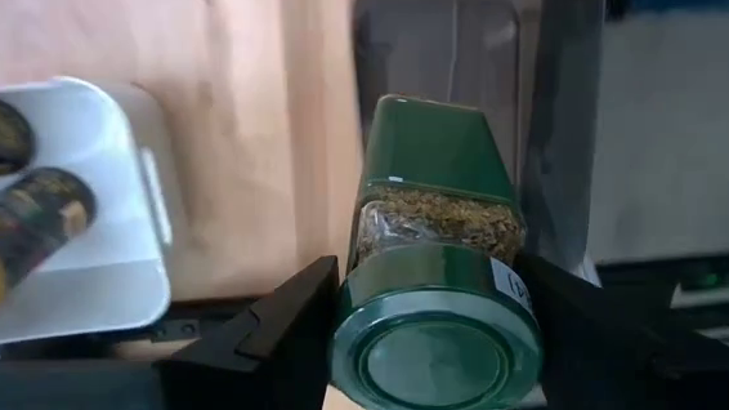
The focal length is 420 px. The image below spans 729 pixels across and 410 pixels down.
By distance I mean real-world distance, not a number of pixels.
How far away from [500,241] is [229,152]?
24.2 cm

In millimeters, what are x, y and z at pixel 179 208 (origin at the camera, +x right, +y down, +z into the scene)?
(-128, 2, 295)

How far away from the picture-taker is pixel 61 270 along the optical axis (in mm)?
302

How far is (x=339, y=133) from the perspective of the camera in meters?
0.303

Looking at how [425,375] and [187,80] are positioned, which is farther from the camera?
[187,80]

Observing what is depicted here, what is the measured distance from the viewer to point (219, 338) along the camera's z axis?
6.4 cm

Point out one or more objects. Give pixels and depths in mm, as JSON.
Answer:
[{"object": "green-lidded jar", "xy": [435, 271], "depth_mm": 78}, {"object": "dark grey tray", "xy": [435, 39], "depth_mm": 290}]

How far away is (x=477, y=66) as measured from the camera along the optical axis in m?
0.300

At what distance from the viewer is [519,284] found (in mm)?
82

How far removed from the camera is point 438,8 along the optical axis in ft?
0.929

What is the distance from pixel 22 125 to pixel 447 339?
30.3 cm

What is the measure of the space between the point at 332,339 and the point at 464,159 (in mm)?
65

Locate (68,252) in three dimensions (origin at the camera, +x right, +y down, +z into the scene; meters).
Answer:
(-0.208, 0.033, 0.299)

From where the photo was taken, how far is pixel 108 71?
0.271 metres

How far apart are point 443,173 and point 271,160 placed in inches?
8.42

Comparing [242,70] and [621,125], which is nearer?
[242,70]

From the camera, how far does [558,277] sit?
85 millimetres

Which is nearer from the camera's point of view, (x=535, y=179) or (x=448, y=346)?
(x=448, y=346)
